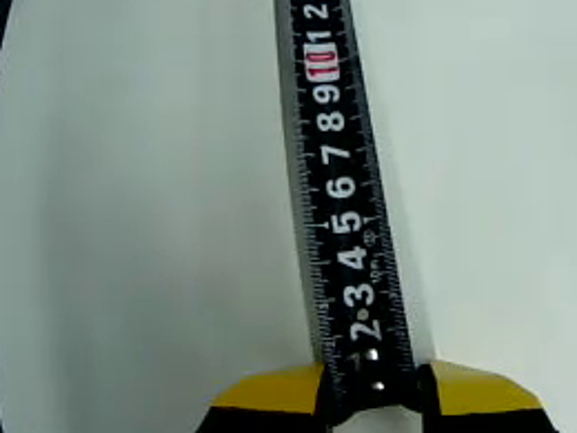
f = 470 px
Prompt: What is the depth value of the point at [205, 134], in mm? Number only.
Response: 155

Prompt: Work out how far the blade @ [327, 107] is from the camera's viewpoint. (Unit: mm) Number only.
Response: 135

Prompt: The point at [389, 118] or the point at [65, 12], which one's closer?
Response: point at [389, 118]

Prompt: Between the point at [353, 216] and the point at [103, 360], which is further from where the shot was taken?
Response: point at [103, 360]

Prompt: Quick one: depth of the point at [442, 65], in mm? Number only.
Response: 144

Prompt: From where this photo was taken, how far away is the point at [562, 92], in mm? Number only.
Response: 135

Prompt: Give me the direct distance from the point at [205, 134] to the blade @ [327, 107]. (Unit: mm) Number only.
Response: 45

